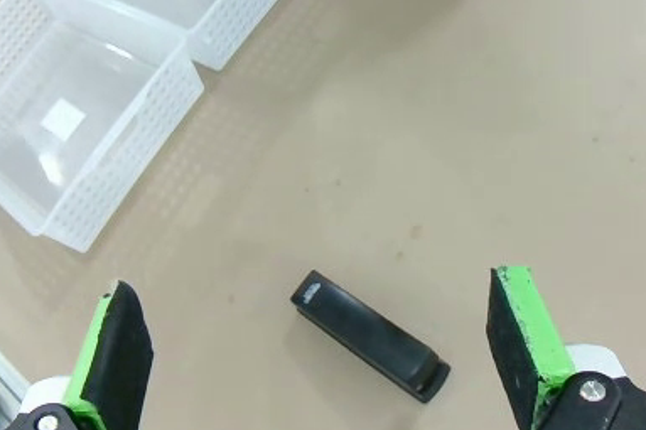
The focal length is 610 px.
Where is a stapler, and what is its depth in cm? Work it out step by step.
Location: (370, 334)
Edges: (299, 285), (440, 386)
Apparent size = √((440 − 299)² + (386 − 285)²) = 173 px
True size ≈ 11.9 cm
Depth = focal length × true size ÷ apparent size = 610 × 11.9 ÷ 173 = 42.0 cm
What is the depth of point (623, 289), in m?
0.41
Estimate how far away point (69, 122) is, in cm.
57.3
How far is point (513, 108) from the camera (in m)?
0.50
